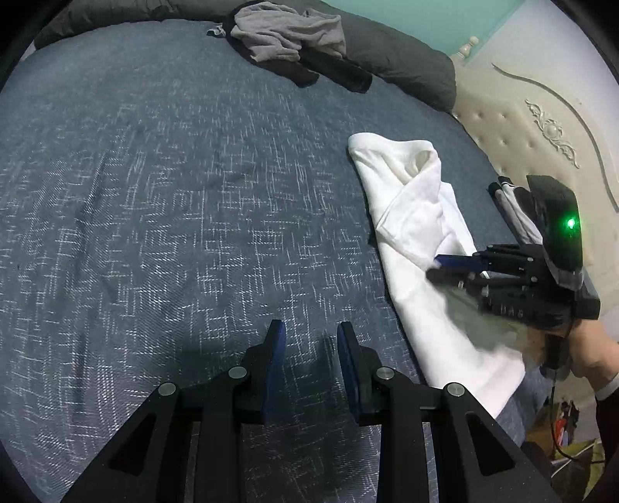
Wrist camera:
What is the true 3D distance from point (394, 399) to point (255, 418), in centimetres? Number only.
4.5
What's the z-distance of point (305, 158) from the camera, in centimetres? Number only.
21.9
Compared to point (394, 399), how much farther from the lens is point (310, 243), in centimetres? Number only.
11.6
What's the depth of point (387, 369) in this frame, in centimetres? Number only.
8.1
